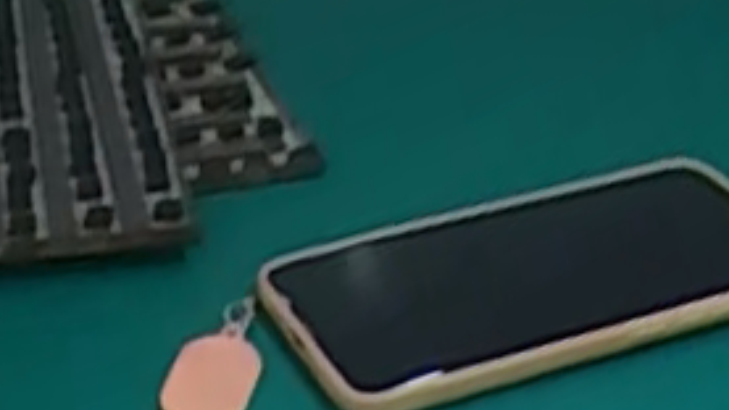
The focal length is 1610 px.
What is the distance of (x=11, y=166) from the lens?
54.8 centimetres

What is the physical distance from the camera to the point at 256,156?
0.564m

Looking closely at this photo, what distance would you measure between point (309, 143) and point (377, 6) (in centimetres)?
12.6

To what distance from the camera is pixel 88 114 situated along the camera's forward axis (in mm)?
559

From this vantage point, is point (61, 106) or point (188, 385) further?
point (61, 106)

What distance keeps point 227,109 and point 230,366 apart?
15.7 centimetres

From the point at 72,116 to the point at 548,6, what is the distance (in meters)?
0.236

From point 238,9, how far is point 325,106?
7.4 cm

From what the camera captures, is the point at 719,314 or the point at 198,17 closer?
the point at 719,314

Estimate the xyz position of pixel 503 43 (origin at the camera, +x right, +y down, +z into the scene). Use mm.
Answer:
(58, -67, 669)

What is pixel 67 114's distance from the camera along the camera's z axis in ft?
1.833

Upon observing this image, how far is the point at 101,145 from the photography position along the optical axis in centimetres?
54.5

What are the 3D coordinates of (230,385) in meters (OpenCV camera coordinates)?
(-0.037, 0.050, 0.449)

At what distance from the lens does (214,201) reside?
1.744 feet

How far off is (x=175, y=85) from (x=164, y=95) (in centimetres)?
1.3

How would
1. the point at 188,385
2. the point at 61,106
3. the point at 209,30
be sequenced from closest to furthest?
the point at 188,385, the point at 61,106, the point at 209,30

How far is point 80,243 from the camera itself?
50.2 centimetres

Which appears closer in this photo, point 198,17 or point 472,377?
point 472,377

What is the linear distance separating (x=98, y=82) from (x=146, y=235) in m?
0.107

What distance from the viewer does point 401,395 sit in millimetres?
444

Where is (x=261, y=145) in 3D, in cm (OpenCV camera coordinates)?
(-3.6, -2.1, 57.1)

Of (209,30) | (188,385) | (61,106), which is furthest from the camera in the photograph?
(209,30)

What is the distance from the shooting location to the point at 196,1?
26.25 inches
